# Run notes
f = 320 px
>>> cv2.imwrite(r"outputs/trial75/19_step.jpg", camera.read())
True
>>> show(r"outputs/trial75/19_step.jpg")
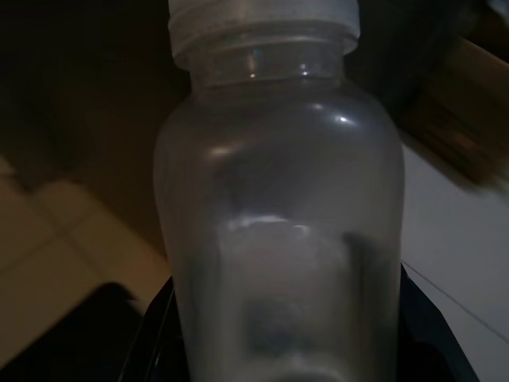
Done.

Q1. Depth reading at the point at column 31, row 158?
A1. Roughly 785 millimeters.

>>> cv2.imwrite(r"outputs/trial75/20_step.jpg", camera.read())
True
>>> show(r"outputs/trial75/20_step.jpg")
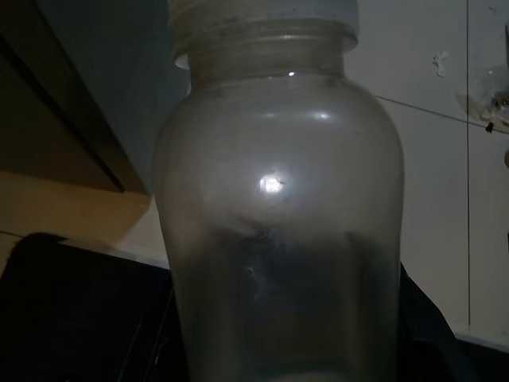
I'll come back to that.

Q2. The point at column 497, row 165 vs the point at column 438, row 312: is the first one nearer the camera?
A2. No.

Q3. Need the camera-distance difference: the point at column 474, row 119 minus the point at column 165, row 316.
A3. Roughly 804 millimeters.

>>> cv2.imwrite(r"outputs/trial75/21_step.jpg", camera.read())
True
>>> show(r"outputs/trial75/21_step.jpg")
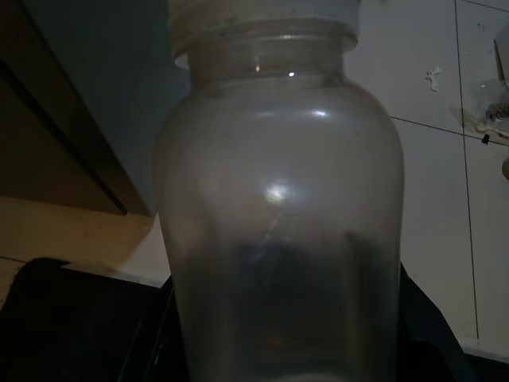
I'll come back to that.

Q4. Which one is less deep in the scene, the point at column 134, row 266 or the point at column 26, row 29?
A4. The point at column 26, row 29.

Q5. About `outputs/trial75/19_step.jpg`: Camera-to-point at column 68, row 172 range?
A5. Roughly 813 millimeters.

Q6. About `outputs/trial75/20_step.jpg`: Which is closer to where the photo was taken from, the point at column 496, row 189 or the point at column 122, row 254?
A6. The point at column 122, row 254.

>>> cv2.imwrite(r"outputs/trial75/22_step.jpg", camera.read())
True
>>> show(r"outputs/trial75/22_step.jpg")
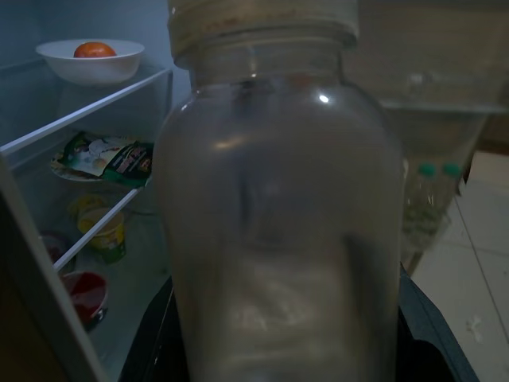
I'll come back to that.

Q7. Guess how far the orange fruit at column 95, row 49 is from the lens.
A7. Roughly 501 millimeters.

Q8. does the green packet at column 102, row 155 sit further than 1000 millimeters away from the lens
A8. No.

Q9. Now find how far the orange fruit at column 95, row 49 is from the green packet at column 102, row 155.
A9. Roughly 176 millimeters.

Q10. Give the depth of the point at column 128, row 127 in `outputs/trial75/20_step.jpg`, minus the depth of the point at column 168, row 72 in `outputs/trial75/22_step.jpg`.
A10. -157 millimeters.

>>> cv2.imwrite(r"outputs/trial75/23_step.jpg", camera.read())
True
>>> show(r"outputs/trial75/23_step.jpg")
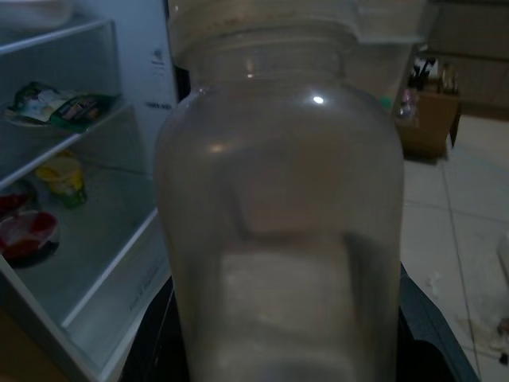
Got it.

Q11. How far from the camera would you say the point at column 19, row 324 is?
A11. Roughly 459 millimeters.

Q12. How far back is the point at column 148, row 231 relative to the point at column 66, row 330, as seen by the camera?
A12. Roughly 173 millimeters.

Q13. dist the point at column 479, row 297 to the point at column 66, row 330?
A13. Roughly 1046 millimeters.

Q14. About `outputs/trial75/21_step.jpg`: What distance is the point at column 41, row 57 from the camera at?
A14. Roughly 236 millimeters.

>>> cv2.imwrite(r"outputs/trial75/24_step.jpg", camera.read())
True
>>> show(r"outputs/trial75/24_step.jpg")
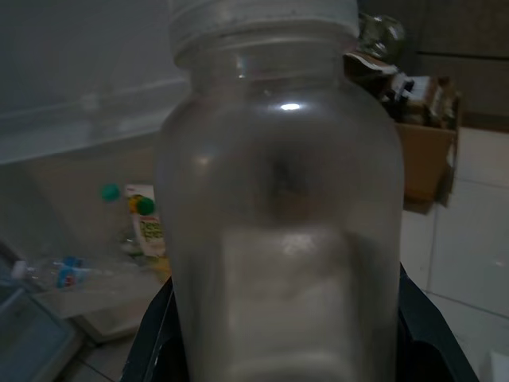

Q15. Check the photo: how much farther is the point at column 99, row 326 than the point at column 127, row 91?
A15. Roughly 426 millimeters.

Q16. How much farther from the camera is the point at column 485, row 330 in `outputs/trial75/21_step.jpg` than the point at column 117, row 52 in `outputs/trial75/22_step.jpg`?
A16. 151 millimeters.

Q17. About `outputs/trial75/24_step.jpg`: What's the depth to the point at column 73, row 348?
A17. Roughly 857 millimeters.

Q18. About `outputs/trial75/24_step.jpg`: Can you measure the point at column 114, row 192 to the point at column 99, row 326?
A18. Roughly 523 millimeters.

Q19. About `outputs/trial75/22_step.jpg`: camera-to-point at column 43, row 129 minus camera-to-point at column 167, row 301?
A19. Roughly 318 millimeters.

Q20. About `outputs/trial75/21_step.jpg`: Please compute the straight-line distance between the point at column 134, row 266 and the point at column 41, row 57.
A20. Roughly 493 millimeters.

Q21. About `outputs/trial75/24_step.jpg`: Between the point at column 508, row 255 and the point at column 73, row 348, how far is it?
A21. Roughly 1237 millimeters.

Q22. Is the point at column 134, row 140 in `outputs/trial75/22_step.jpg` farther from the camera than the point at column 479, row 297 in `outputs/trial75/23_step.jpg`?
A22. No.

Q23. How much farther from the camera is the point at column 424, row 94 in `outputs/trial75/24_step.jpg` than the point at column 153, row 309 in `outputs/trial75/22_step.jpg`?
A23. 884 millimeters.

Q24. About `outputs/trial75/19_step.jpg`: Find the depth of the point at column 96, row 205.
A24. Roughly 831 millimeters.

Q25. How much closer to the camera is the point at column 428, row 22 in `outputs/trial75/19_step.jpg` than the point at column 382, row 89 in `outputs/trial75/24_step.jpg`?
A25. 179 millimeters.

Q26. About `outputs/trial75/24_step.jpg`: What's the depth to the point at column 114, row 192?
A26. Roughly 508 millimeters.

